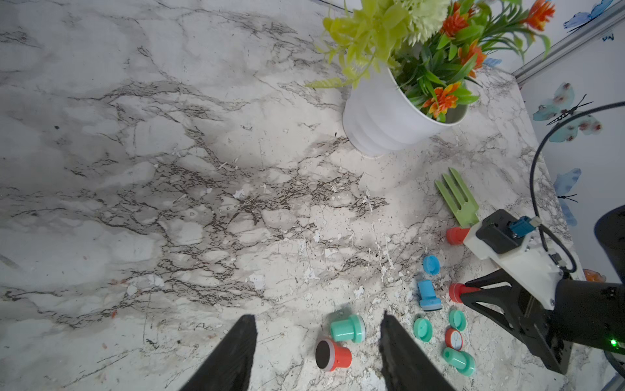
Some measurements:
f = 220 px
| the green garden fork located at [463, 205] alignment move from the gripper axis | Right: 26.0 centimeters, then down: 9.5 centimeters |
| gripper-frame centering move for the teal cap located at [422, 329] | Right: 14.3 centimeters, then down: 19.0 centimeters |
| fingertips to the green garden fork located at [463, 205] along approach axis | 27.6 centimeters |
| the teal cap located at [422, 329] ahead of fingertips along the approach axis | 12.7 centimeters |
